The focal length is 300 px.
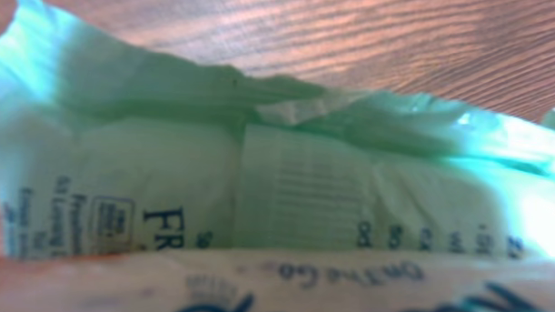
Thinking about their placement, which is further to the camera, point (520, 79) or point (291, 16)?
point (520, 79)

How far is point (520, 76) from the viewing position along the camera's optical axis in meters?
0.21

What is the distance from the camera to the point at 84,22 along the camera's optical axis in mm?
153

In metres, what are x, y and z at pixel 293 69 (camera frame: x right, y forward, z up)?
(0.010, 0.177, 0.052)

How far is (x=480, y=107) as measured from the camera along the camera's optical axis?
0.20m

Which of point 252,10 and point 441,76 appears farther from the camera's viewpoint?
point 441,76

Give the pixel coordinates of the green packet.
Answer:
[166,176]

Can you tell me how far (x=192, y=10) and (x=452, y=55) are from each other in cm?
16.8

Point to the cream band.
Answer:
[284,286]

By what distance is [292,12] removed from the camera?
0.17 metres

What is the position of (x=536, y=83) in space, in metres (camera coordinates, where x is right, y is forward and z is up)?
(0.186, 0.211, 0.052)

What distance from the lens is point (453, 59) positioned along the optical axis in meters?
0.20

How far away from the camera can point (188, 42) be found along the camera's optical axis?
0.16 meters

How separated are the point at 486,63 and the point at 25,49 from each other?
0.28 metres

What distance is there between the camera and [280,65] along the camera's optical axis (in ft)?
0.57

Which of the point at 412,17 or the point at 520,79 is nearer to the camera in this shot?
the point at 412,17

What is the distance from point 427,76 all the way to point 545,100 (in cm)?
10.0

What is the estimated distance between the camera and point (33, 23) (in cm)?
14.8

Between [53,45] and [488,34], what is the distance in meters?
0.26

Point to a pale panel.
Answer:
[297, 191]
